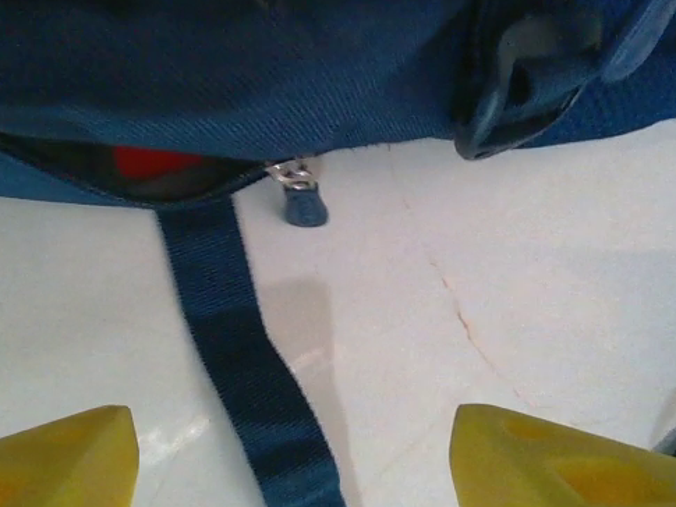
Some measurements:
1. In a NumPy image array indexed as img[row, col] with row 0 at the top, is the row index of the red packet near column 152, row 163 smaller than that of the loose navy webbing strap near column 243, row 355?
Yes.
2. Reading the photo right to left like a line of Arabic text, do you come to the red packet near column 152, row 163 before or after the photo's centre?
After.
